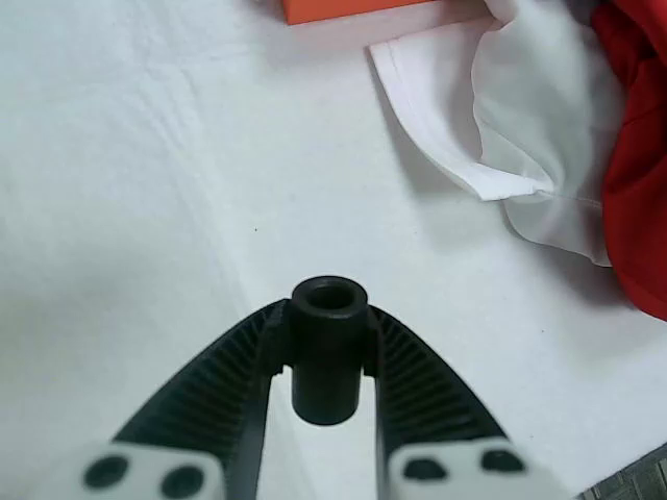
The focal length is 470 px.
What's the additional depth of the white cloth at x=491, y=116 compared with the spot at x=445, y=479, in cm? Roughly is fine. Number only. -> 17
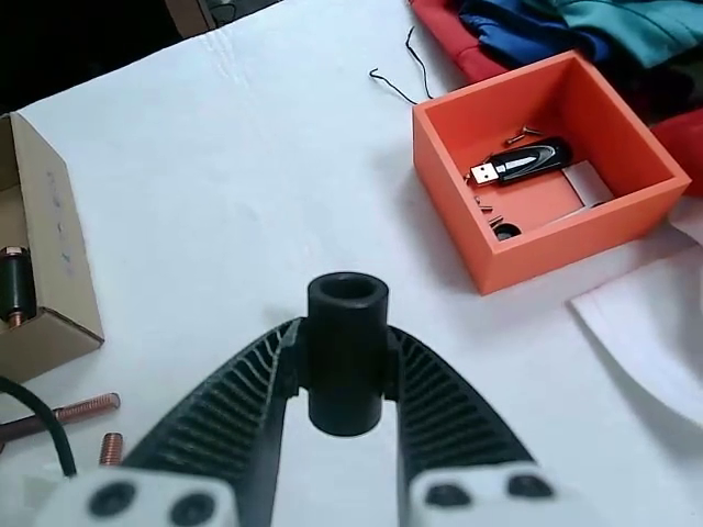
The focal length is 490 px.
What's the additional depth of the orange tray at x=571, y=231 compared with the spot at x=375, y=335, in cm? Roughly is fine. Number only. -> 11
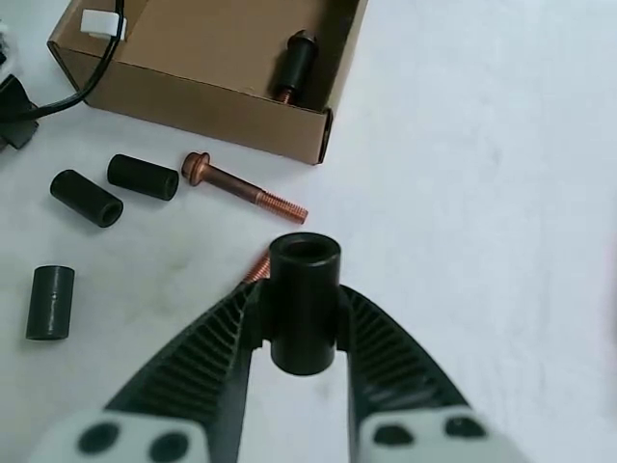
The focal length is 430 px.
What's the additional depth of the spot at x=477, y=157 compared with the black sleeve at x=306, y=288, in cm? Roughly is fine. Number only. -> 16
